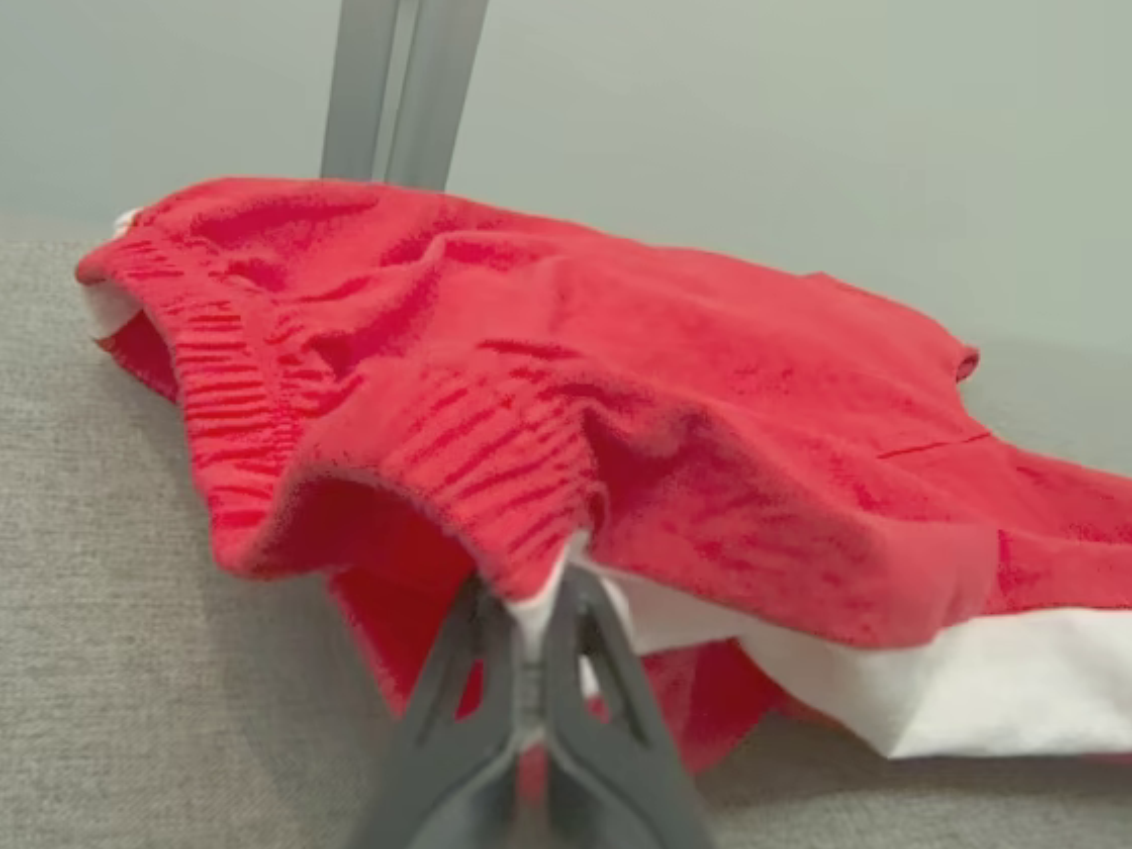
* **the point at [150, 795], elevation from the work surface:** 0.0 centimetres
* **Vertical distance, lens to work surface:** 13.3 centimetres
